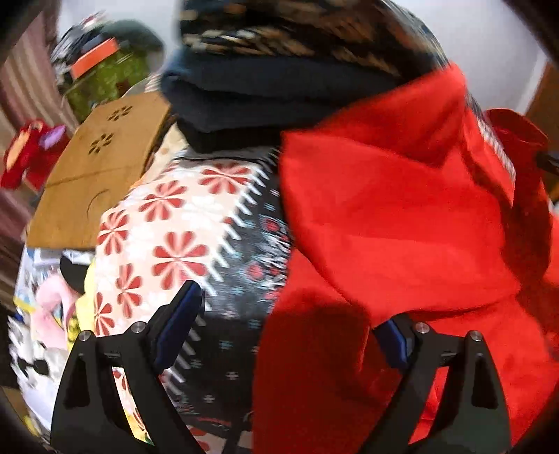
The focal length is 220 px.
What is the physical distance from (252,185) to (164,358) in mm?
128

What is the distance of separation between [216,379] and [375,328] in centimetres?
8.9

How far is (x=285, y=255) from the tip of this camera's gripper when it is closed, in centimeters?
1.7

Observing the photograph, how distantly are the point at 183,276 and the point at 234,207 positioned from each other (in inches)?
2.29

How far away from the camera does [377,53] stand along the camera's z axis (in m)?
0.092

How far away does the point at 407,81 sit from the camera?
10.7cm

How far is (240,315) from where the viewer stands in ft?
0.375

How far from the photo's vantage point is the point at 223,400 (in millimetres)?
88

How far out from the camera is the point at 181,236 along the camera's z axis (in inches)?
5.10

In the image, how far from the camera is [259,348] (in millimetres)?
106

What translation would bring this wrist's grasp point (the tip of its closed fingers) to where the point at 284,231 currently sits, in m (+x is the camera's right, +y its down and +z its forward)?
(0.004, -0.031, 0.013)

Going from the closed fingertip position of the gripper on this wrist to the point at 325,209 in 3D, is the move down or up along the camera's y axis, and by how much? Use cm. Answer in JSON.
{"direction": "up", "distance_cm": 4.4}

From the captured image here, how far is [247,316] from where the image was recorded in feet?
0.376

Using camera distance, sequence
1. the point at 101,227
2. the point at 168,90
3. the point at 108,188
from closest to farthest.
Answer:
the point at 168,90
the point at 101,227
the point at 108,188

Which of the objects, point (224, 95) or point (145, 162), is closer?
point (224, 95)

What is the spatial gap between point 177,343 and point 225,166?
136mm

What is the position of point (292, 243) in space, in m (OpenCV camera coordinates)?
(0.009, 0.012, 0.140)

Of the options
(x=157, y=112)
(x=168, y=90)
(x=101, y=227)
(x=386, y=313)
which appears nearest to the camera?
(x=386, y=313)

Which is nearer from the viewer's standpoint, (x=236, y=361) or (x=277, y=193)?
(x=236, y=361)

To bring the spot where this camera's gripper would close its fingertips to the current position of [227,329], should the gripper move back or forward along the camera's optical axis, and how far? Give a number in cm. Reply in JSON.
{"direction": "back", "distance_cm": 2.1}

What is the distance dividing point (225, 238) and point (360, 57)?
149mm

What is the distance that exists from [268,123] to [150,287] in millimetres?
144

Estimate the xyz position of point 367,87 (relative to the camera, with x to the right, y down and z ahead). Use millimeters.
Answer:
(61, -96, 117)

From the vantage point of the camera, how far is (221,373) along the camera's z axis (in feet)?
0.315

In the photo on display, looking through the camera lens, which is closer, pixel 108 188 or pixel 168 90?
pixel 168 90

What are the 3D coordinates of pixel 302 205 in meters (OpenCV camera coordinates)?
(0.013, -0.012, 0.125)

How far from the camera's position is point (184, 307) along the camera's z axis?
0.087 meters
